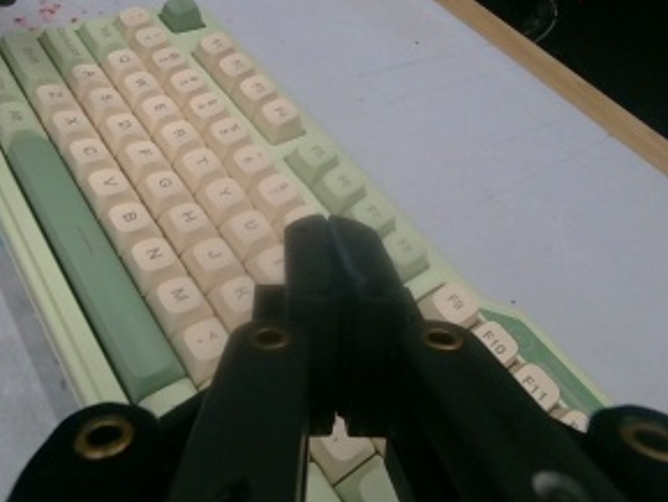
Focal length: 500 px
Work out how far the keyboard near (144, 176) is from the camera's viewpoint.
Roughly 195 mm from the viewpoint.
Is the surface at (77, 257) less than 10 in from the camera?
yes
